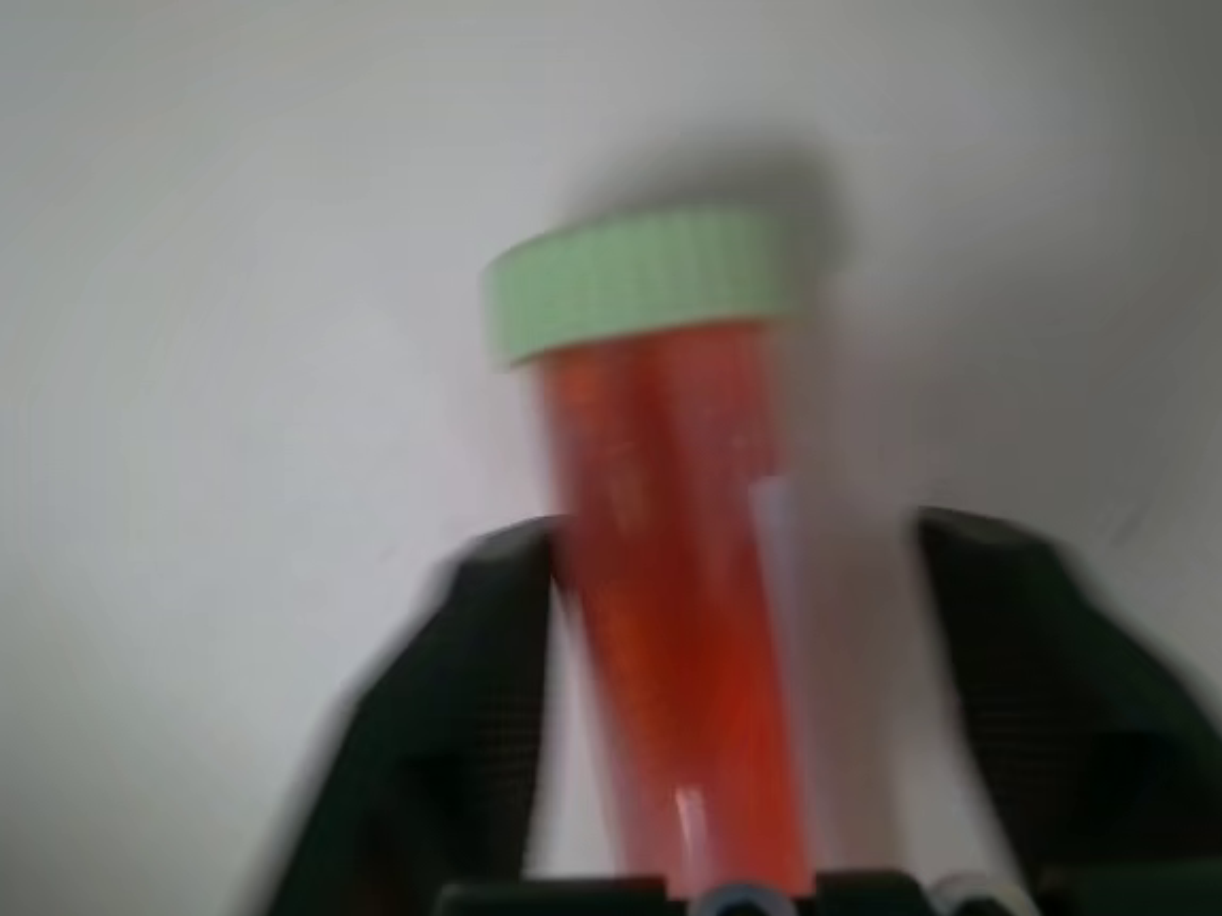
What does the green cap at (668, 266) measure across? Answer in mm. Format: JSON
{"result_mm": 12}
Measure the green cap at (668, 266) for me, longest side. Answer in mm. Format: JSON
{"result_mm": 35}
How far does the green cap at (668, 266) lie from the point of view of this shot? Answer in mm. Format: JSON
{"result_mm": 90}
